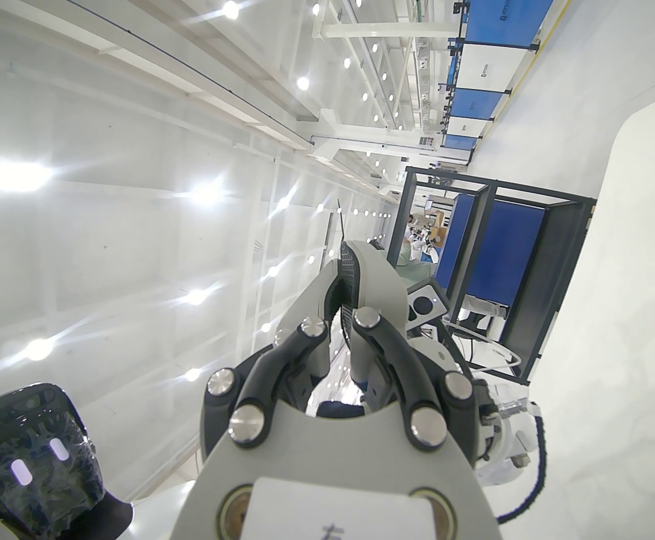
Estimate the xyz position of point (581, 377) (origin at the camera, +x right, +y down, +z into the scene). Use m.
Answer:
(0.391, 0.192, 0.373)

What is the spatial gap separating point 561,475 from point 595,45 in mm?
3080

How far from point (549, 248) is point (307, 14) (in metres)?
4.983

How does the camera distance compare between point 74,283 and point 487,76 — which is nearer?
point 74,283

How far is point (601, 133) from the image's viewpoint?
1.574m

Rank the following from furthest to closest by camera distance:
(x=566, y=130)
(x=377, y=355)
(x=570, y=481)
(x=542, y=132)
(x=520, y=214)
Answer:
(x=542, y=132) > (x=566, y=130) > (x=520, y=214) > (x=570, y=481) > (x=377, y=355)

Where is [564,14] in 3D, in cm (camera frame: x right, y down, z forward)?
(261.1, -282.5, 249.7)

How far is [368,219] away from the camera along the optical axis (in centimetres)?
693.7

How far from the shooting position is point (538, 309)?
1057mm

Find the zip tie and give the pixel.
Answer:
(342, 226)

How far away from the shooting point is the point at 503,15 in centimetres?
287.2

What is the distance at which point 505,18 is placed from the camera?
2.909 meters

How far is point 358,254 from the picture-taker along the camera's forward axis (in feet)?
0.351

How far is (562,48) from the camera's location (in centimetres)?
243.8

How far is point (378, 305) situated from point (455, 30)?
5241 mm

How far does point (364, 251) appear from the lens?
10.9cm

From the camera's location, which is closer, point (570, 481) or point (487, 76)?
point (570, 481)
